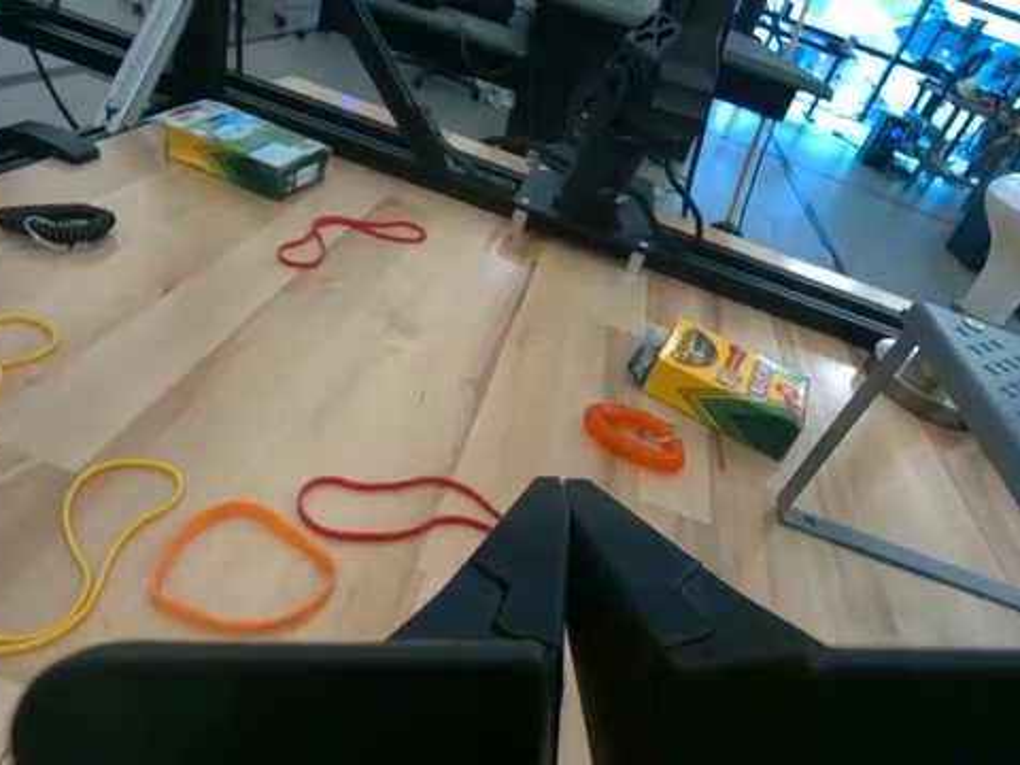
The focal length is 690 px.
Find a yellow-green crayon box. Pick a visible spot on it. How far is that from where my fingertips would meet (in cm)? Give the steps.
Where the fingertips would meet: at (573, 505), depth ≈ 10.9 cm
Yellow-green crayon box: at (693, 370), depth ≈ 42.8 cm
Forward = object depth - fingertip depth = 42.8 - 10.9 = 31.9 cm
Right of the fingertips ≈ 10.6 cm
Down from the fingertips ≈ -2.9 cm
Straight-line distance = √(forward² + right² + down²) = √(31.9² + 10.6² + (-2.9)²) = 33.7 cm
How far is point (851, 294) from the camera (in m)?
0.665
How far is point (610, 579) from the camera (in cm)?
7.4
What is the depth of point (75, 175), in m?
0.454
